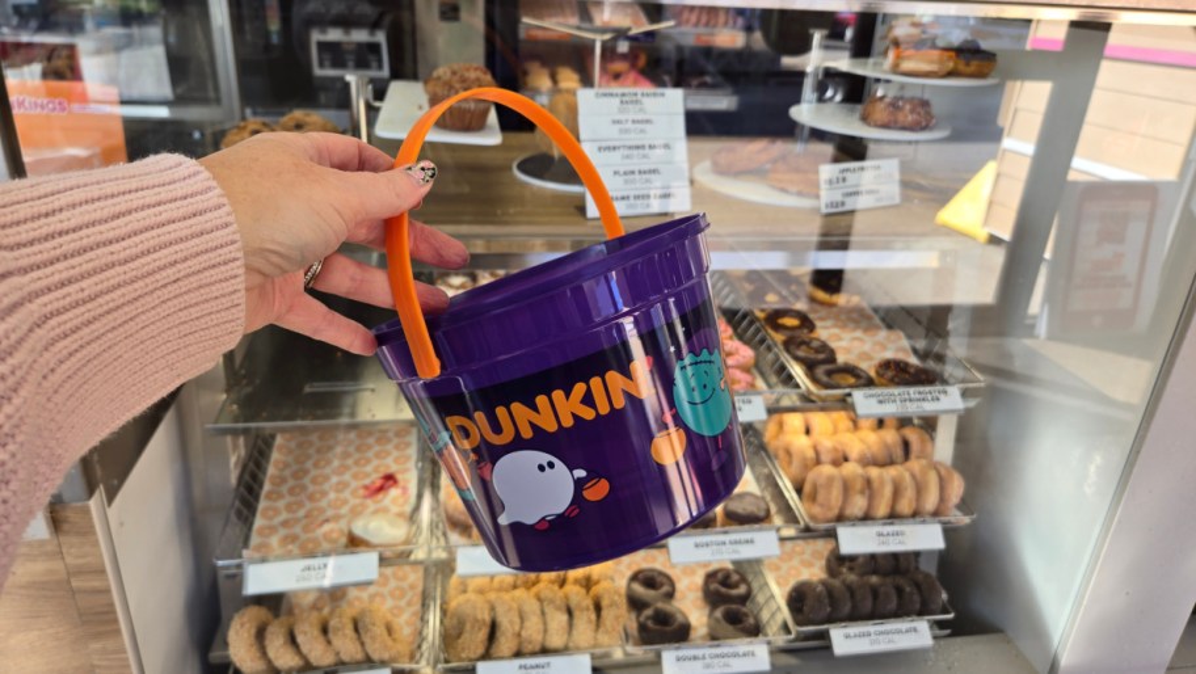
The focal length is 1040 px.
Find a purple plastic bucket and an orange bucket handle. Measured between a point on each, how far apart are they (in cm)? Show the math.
Purple plastic bucket: at (581, 399), depth ~ 66.8 cm
Orange bucket handle: at (401, 220), depth ~ 67.3 cm
Gap in the image plane ~ 16.3 cm
Depth gap = 67.3 - 66.8 = 0.5 cm
Total distance = sqrt(gap in the image plane**2 + depth gap**2) = sqrt(16.3**2 + 0.5**2) = 16.3 cm
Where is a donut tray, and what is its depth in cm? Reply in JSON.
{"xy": [829, 526], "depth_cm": 122.0}
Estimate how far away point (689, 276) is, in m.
0.68
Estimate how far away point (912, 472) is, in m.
1.27
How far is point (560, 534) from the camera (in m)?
0.71
